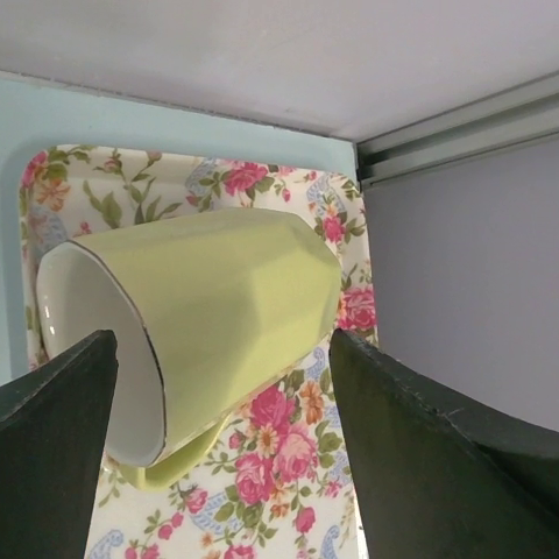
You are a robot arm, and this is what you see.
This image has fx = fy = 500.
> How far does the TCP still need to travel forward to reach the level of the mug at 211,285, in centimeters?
2.2
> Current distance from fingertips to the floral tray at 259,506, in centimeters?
15.7
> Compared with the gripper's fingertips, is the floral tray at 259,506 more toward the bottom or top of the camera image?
bottom
